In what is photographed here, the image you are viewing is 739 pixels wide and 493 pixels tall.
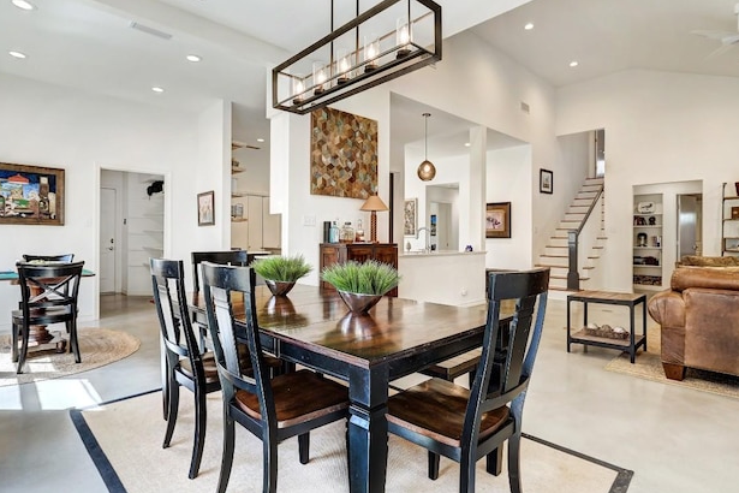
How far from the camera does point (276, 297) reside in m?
2.51

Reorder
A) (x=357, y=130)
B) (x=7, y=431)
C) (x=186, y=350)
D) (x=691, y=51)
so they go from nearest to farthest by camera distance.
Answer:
(x=186, y=350)
(x=7, y=431)
(x=357, y=130)
(x=691, y=51)

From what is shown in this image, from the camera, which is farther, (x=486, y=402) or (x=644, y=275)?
(x=644, y=275)

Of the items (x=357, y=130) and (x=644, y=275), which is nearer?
(x=357, y=130)

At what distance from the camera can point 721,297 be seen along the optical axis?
9.75 ft

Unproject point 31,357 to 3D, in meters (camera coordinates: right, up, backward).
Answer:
(-3.10, -1.02, -3.78)

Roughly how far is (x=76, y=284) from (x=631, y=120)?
31.0 feet

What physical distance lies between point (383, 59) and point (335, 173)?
1.34 metres

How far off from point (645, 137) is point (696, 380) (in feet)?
21.0

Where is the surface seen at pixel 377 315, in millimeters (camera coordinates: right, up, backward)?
(40, -332, -1976)

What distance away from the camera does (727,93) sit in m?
7.18

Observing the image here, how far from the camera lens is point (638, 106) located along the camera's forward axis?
8.03 m

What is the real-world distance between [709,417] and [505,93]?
20.3 ft

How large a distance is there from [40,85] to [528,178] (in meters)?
7.83

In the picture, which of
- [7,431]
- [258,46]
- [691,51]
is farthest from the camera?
[691,51]

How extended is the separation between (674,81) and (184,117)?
875 cm

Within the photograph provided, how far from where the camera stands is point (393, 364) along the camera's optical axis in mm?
1393

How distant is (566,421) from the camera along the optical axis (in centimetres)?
254

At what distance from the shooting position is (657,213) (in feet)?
28.9

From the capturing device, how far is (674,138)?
7701 millimetres

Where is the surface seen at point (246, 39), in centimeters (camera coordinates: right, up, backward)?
(-124, 209, -413)

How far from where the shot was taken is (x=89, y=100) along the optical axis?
5445 millimetres

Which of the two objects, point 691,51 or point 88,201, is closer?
point 88,201
